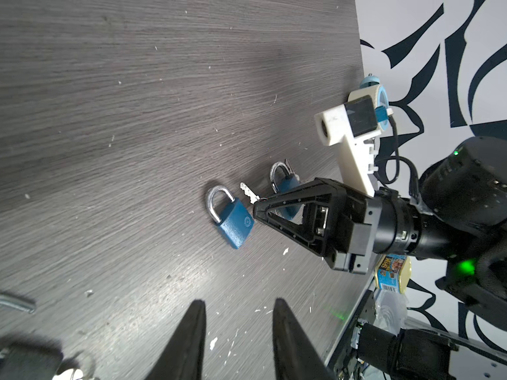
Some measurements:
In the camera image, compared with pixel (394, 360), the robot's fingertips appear higher.
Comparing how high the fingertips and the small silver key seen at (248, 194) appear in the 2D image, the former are lower.
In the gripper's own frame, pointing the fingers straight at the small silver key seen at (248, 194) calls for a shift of 17 mm right and 31 mm down.
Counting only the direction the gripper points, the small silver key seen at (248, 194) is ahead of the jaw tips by 160 mm.
